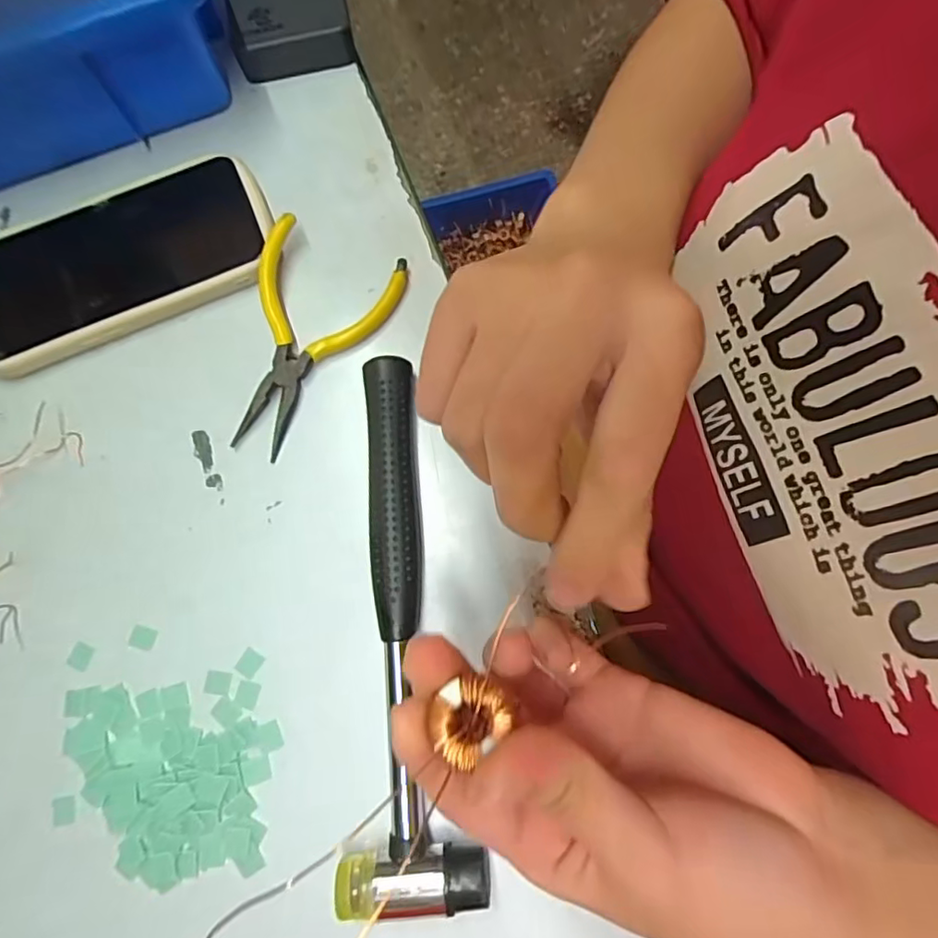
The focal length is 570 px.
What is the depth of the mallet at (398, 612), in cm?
25.7
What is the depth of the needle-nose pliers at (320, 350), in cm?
28.9
